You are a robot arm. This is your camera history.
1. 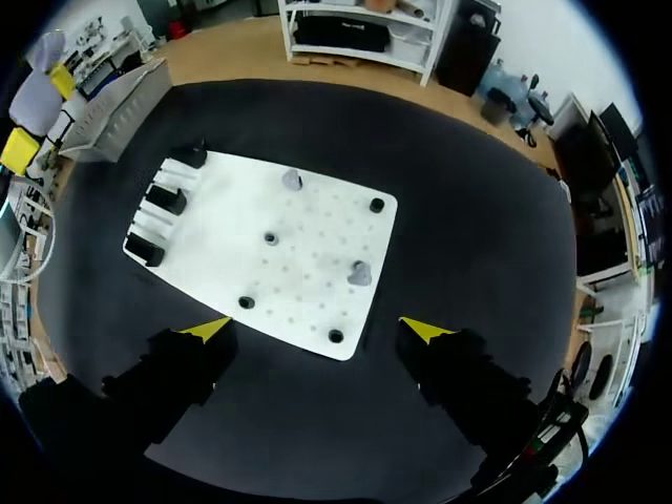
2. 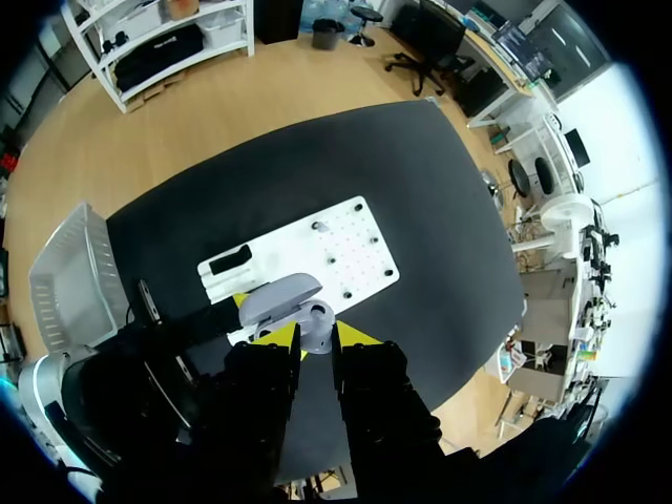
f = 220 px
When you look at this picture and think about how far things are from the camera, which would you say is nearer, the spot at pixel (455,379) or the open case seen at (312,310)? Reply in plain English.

Should be the open case seen at (312,310).

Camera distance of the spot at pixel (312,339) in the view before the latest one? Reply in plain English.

Roughly 18 cm.

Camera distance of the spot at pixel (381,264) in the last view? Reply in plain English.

Roughly 36 cm.

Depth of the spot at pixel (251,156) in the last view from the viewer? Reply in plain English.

The spot at pixel (251,156) in the last view sits about 36 cm away.

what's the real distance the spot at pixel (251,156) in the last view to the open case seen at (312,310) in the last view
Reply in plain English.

Just about 33 cm.

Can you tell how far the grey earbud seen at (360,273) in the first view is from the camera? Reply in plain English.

The grey earbud seen at (360,273) in the first view sits about 16 cm away.

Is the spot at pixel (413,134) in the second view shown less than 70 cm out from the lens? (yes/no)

yes

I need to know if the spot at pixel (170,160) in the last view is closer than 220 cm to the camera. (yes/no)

yes

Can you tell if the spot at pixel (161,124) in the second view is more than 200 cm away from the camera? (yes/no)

no

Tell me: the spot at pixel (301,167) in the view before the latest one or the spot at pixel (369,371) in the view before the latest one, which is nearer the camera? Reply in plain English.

Should be the spot at pixel (369,371) in the view before the latest one.

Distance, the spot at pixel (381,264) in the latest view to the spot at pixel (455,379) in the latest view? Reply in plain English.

Best guess: 34 cm.

